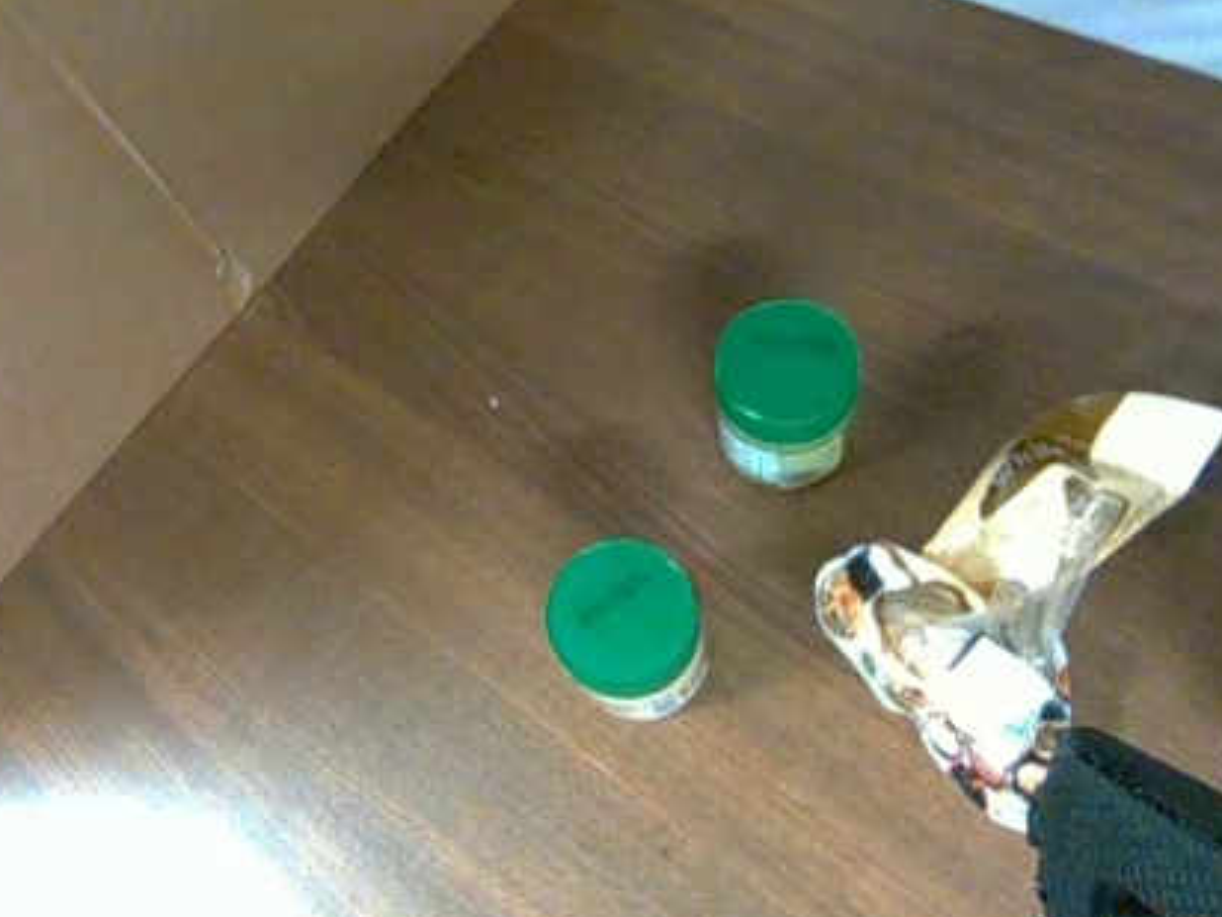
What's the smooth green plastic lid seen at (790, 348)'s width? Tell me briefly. 6.4 centimetres, roughly.
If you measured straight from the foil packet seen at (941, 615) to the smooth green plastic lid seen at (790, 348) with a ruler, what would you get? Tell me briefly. 13.5 centimetres or so.
